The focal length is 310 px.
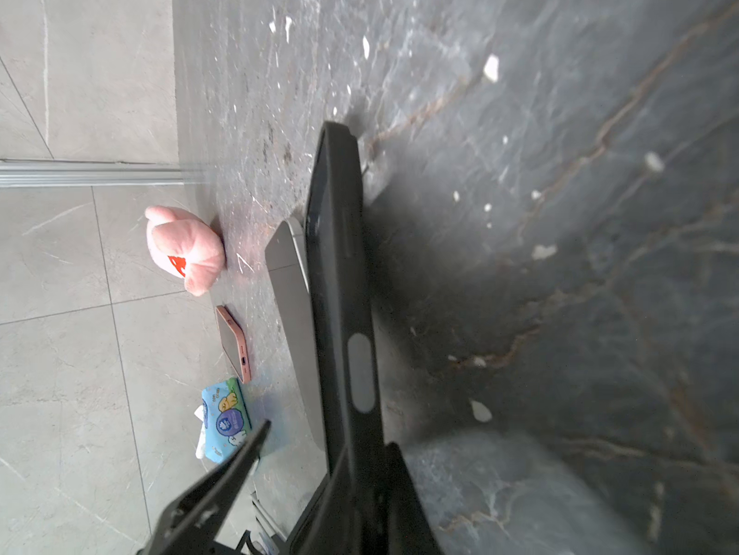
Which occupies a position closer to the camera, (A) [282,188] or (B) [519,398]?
(B) [519,398]

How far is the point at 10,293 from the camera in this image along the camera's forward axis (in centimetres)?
58.4

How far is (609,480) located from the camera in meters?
0.072

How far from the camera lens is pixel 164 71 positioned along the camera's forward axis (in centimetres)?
55.3

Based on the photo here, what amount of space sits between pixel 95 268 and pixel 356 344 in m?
0.800

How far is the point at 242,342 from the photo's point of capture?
16.43 inches

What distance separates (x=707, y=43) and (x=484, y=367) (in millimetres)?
81

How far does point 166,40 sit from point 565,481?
70.1 cm

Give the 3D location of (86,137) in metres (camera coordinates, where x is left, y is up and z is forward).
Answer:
(0.560, 0.259, 0.627)

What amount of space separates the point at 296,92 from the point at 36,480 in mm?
746

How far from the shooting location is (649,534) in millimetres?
67

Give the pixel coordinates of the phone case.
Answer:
[340, 288]

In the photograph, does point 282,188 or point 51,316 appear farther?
point 51,316

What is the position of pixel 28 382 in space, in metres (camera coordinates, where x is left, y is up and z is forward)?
(0.600, -0.173, 0.558)

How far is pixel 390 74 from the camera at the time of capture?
110mm

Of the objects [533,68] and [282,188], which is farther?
[282,188]

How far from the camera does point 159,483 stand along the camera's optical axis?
0.591 metres

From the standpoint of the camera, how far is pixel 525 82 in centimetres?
7.3
